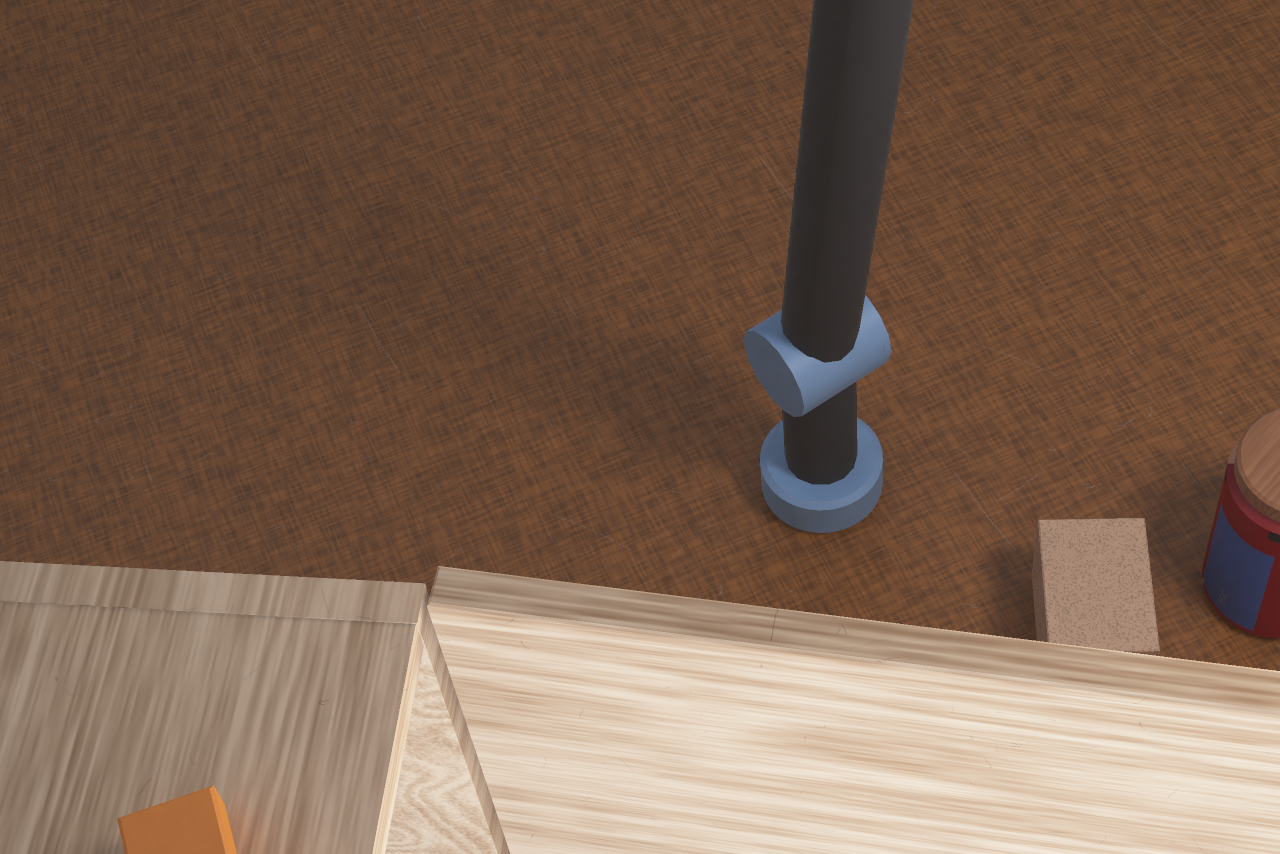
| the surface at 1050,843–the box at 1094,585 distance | 0.6 m |
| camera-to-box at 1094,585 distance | 1.3 m |
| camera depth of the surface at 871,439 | 1.4 m |
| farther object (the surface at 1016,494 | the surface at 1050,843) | the surface at 1016,494 |
